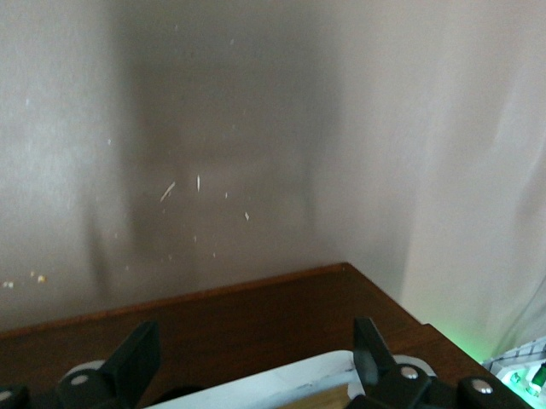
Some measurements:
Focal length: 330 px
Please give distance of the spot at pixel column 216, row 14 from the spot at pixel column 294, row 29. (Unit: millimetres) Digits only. 57
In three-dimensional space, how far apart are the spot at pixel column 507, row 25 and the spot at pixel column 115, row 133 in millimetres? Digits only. 353
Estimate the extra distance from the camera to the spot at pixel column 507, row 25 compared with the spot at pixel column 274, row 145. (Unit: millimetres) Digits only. 45
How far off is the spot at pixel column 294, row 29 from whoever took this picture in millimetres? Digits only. 237
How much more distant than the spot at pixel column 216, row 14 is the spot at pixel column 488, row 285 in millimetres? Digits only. 217
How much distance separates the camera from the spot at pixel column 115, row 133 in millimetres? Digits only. 216
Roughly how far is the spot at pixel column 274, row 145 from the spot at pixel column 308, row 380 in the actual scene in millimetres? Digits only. 167
